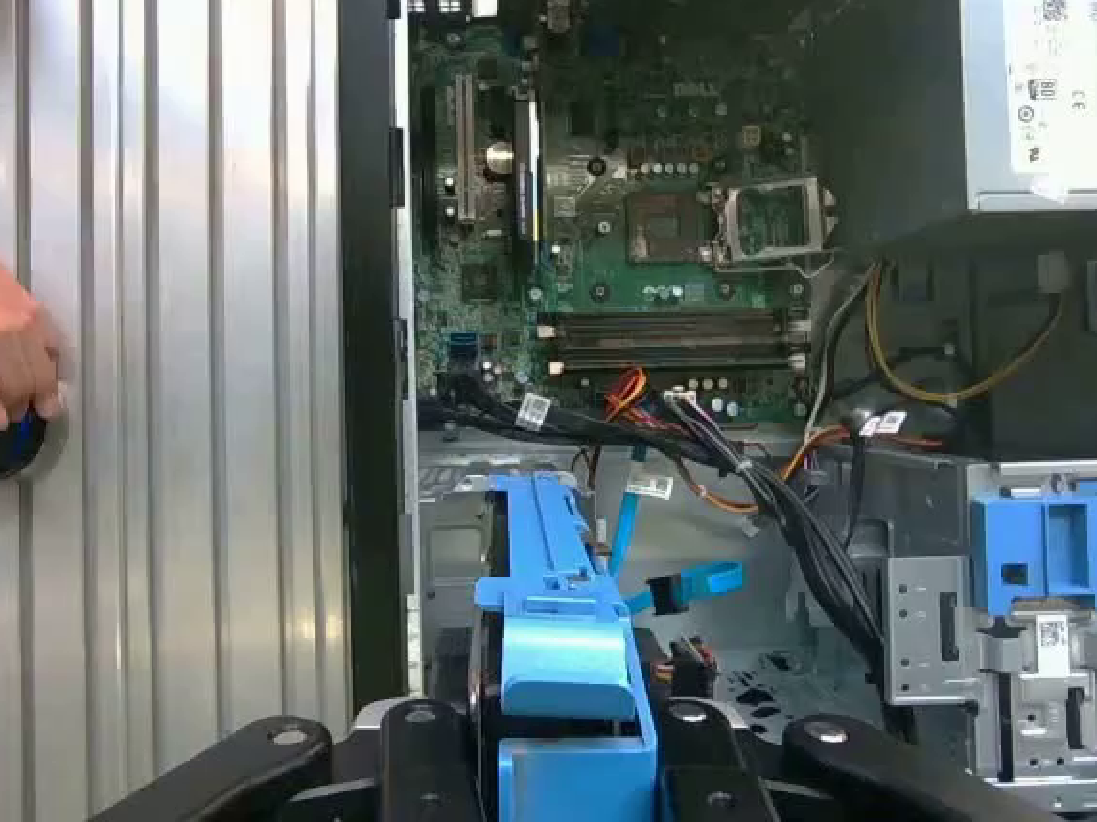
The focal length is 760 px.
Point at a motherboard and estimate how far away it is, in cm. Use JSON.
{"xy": [622, 209], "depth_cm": 45.7}
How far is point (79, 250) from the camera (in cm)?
46.9
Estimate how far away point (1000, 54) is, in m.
0.321
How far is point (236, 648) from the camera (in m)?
0.467
